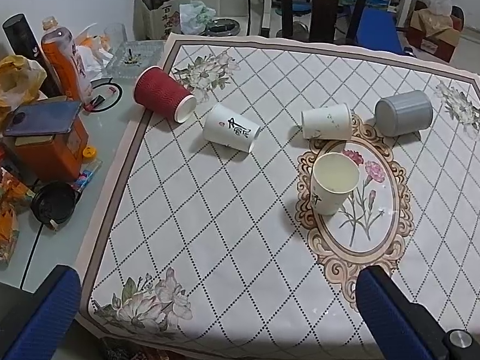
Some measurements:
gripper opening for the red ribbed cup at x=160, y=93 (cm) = 7.2
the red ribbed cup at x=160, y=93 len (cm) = 12.3
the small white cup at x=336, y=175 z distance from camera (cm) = 46.9
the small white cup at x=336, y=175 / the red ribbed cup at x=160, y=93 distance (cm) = 35.2
